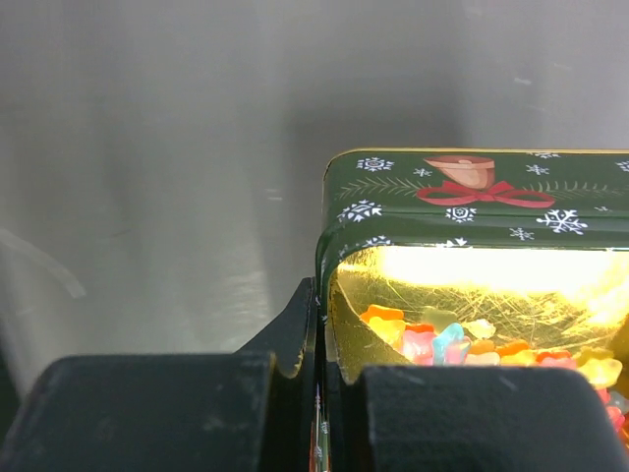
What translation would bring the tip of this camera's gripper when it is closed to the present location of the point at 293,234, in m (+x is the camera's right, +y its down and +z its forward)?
(-0.016, -0.020, 0.075)

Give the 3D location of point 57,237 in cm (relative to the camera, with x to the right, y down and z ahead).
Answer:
(-13.2, 0.0, 19.1)

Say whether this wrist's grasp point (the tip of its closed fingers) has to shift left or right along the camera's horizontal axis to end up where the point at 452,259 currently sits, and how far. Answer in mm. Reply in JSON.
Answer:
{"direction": "right", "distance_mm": 53}

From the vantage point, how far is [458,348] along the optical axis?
0.16 meters

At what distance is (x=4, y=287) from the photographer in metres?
0.19

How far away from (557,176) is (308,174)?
0.13 meters

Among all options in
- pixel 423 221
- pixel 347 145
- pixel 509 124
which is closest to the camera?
pixel 423 221

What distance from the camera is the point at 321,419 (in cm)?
11.1

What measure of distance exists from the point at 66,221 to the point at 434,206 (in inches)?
7.10

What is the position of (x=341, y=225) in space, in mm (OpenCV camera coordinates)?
(6, -3, 102)

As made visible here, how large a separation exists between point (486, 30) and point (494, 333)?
172mm

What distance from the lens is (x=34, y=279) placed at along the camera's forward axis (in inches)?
7.62

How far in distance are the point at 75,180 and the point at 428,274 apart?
0.565 ft

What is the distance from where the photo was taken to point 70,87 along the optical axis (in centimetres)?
17.6

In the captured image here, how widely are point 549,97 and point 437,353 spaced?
18.8 cm

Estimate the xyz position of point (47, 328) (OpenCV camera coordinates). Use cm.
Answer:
(-14.4, 4.9, 20.1)

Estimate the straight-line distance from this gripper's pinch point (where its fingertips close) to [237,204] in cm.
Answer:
8.5

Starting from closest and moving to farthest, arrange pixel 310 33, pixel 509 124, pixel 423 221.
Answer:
pixel 423 221
pixel 310 33
pixel 509 124

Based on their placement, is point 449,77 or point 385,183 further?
point 449,77

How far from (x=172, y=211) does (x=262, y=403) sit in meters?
0.18

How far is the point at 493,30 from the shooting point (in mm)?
222

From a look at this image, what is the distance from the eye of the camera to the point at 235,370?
0.03m

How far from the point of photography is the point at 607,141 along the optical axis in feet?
0.87

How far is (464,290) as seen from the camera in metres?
0.16

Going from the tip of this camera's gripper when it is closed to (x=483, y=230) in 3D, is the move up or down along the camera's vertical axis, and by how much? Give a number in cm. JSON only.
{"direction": "up", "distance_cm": 2.1}

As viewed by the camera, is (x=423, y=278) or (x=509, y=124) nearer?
(x=423, y=278)

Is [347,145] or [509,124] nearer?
[347,145]
